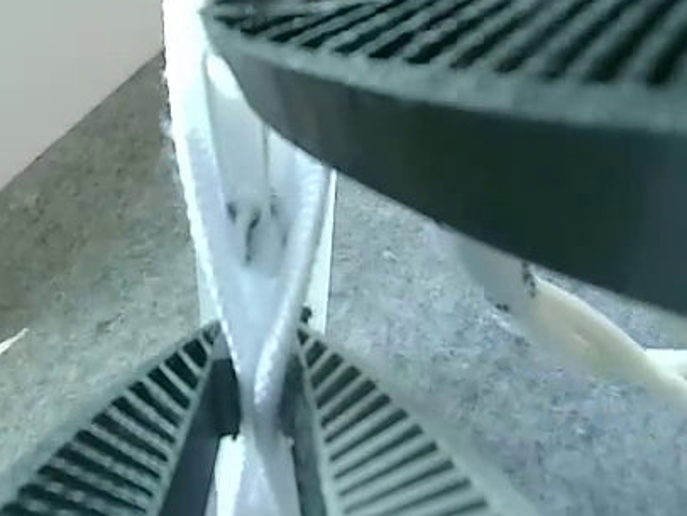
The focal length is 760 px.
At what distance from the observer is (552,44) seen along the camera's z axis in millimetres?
76

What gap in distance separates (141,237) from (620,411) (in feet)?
0.754

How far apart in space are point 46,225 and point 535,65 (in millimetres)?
374

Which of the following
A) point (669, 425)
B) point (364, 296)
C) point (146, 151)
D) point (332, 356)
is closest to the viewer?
point (332, 356)

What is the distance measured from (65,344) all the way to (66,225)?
7.8cm

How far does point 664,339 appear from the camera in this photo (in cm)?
27.2

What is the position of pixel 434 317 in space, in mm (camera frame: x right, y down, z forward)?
(35, 23, 303)

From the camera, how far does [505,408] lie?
274 mm

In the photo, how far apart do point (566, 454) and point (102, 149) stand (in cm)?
29.8

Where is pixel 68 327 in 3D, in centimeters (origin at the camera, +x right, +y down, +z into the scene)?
(-13.1, 3.3, 35.6)

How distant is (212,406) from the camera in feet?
0.396

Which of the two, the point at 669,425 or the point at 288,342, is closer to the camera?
the point at 288,342

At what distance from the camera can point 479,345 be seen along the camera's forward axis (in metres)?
0.291

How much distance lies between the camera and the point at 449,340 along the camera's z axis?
0.970 ft

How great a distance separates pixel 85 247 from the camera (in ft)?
1.262

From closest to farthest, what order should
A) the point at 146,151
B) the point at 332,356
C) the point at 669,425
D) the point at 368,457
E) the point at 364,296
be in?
the point at 368,457 < the point at 332,356 < the point at 669,425 < the point at 364,296 < the point at 146,151

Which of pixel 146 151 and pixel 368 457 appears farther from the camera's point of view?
pixel 146 151

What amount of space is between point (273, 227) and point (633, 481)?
172 millimetres

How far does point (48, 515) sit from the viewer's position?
9.1 cm

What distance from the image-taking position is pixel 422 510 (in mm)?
92

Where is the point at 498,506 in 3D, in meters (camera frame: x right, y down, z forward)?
(0.017, 0.028, 0.090)
